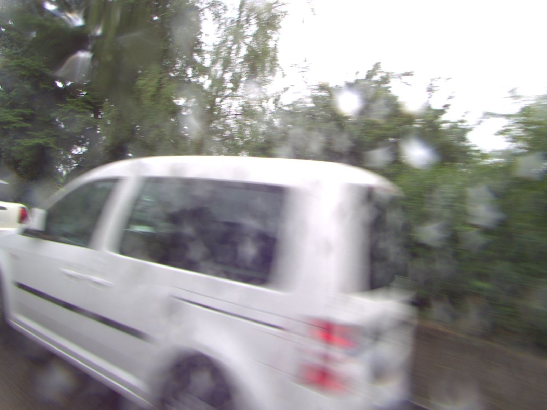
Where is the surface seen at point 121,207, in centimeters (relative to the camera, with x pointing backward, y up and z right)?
(-237, -2, -105)

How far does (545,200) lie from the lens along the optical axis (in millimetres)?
4317

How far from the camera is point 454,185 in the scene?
5358 millimetres

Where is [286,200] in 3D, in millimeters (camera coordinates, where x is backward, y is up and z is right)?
(-1772, 24, 68)

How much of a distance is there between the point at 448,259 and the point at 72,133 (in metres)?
12.3

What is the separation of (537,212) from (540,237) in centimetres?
41

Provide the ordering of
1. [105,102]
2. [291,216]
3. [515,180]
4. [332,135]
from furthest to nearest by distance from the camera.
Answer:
1. [105,102]
2. [332,135]
3. [515,180]
4. [291,216]

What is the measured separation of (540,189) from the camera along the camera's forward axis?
14.5 ft

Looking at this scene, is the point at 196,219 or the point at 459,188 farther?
the point at 459,188

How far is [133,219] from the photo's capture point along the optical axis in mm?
2468

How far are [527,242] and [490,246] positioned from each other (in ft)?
1.40

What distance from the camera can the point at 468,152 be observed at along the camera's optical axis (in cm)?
713

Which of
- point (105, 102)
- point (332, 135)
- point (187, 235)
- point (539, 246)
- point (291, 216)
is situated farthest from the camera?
point (105, 102)

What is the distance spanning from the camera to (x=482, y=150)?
7.55 m

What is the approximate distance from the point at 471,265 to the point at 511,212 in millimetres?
1019

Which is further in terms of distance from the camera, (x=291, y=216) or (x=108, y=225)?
(x=108, y=225)

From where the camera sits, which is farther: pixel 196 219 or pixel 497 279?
pixel 497 279

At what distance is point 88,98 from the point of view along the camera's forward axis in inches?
468

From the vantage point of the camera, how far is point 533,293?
415 centimetres

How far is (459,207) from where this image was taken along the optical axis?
16.7 feet

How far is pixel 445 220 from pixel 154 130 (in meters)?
8.44

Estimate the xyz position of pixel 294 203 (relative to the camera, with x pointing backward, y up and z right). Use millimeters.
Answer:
(-1765, 7, 108)

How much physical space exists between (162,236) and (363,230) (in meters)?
1.55
